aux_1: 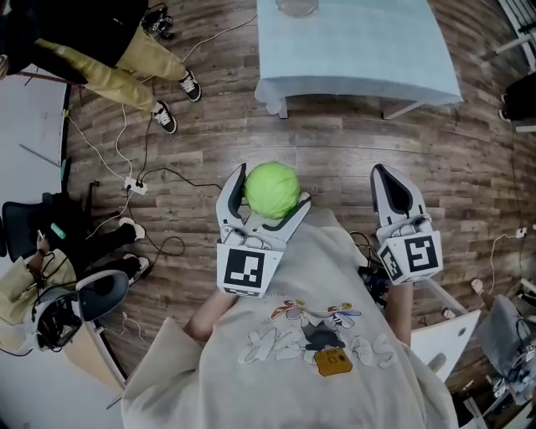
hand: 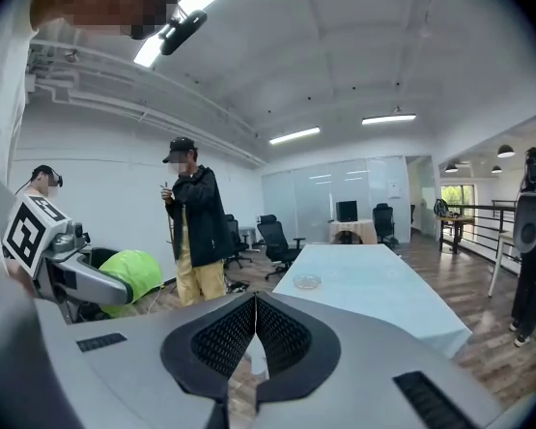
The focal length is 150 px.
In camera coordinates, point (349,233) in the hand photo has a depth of 344 cm.
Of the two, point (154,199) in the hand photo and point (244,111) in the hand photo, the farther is point (244,111) in the hand photo.
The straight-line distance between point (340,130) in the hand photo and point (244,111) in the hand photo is 275 cm.
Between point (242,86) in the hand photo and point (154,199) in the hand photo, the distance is 277 cm.
